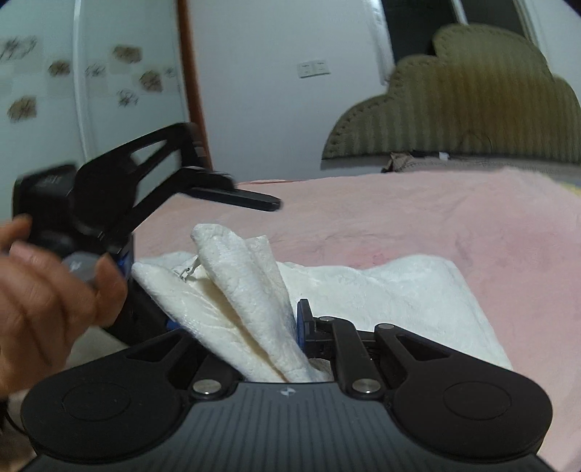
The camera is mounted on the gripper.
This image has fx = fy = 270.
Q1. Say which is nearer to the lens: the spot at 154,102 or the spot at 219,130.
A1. The spot at 154,102

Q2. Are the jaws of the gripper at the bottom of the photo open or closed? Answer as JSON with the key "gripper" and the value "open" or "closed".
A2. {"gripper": "closed"}

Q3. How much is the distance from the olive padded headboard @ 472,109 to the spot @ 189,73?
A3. 163.9 centimeters

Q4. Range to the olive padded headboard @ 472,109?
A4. 100.9 centimeters

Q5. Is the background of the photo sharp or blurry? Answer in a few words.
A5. Somewhat blurry

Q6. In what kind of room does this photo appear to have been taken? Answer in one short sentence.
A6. It appears to have been taken in a bedroom.

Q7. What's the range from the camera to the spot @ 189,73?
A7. 136.0 centimeters

